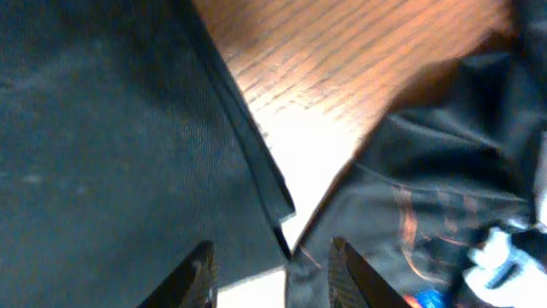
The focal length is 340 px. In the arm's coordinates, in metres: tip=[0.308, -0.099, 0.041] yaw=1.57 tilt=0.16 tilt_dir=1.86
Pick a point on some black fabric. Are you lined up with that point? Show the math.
Black fabric: at (106, 167)
Going straight down, the gripper lands at: (251, 176)
Offset right in the image: about -0.058 m
Offset up in the image: about 0.007 m
Image right, in the arm's axes = (cos(yaw), sin(yaw)) = (cos(1.57), sin(1.57)) = (0.001, 1.000)
Image up, in the arm's axes = (-sin(yaw), cos(yaw)) = (-1.000, 0.001)
Move = offset right * image right + offset up * image up = -0.058 * (0.001, 1.000) + 0.007 * (-1.000, 0.001) = (-0.007, -0.058) m
New position = tip + move = (0.308, -0.099) + (-0.007, -0.058) = (0.301, -0.157) m
Distance to move = sqrt((-0.007)^2 + (-0.058)^2) = 0.058 m
Lined up (within 0.02 m)? 0.058 >= 0.02, so no
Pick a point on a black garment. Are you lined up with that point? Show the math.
Black garment: at (434, 185)
Going straight down, the gripper lands at: (251, 176)
Offset right in the image: about 0.076 m
Offset up in the image: about -0.004 m
Image right, in the arm's axes = (cos(yaw), sin(yaw)) = (cos(1.57), sin(1.57)) = (0.001, 1.000)
Image up, in the arm's axes = (-sin(yaw), cos(yaw)) = (-1.000, 0.001)
Move = offset right * image right + offset up * image up = 0.076 * (0.001, 1.000) + (-0.004) * (-1.000, 0.001) = (0.004, 0.076) m
New position = tip + move = (0.308, -0.099) + (0.004, 0.076) = (0.312, -0.023) m
Distance to move = sqrt(0.004^2 + 0.076^2) = 0.076 m
Lined up (within 0.02 m)? 0.076 >= 0.02, so no
